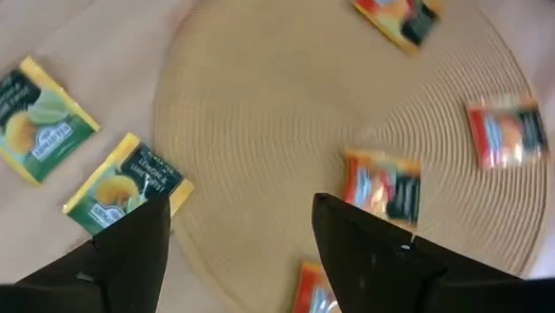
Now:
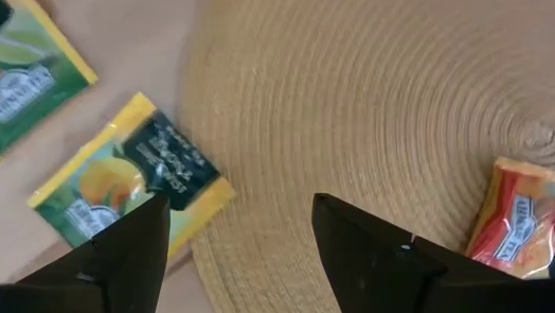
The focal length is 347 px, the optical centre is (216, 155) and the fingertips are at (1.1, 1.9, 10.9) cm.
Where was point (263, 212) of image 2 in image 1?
[213, 198]
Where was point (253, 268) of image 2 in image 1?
[213, 236]
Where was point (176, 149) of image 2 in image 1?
[155, 165]
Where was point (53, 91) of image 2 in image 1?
[72, 138]
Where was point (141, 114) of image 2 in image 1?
[131, 145]
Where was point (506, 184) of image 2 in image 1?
[352, 163]
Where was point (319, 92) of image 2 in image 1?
[239, 123]
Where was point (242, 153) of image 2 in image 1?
[195, 163]
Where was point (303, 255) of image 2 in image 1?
[242, 224]
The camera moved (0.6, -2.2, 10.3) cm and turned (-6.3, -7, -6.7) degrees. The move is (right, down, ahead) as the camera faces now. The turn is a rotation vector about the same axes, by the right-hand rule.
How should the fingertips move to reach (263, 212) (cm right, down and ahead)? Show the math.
Match in image 1: (213, 198)
Lens distortion: small
With the camera's turn undone = (213, 198) rotated by (6.3, 7, 6.7) degrees = (253, 162)
Parallax in y = 162 − 212 = -50 px
Pixels from centre = 162 − 155 = 7 px
Depth = (focal length × move down − pixels from centre × move ahead) / parallax = (347 × (-2.2) − 7 × 10.3) / (-50) = (-763.4 − 72.1) / (-50) = -835.5 / (-50) = 16.7 cm
Right of the camera = (x − centre x) × depth / focal length = (263 − 216) × 16.7 / 347 = 2.3 cm
Down from the camera = (y − centre y) × depth / focal length = (212 − 155) × 16.7 / 347 = 2.7 cm
Offset = (right, down, depth) − fingertips = (2.3, 2.7, 16.7) − (1.1, 1.9, 10.9) = (1.2, 0.8, 5.8) cm
Between the fingers? no
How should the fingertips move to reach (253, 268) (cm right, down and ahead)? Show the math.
Match in image 1: (213, 236)
Lens distortion: small
With the camera's turn undone = (213, 236) rotated by (6.3, 7, 6.7) degrees = (248, 199)
Parallax in y = 199 − 268 = -69 px
Pixels from centre = 199 − 155 = 44 px
Depth = (focal length × move down − pixels from centre × move ahead) / parallax = (347 × (-2.2) − 44 × 10.3) / (-69) = (-763.4 − 453.2) / (-69) = -1216.6 / (-69) = 17.6 cm
Right of the camera = (x − centre x) × depth / focal length = (253 − 216) × 17.6 / 347 = 1.9 cm
Down from the camera = (y − centre y) × depth / focal length = (268 − 155) × 17.6 / 347 = 5.7 cm
Offset = (right, down, depth) − fingertips = (1.9, 5.7, 17.6) − (1.1, 1.9, 10.9) = (0.8, 3.8, 6.7) cm
Between the fingers? no
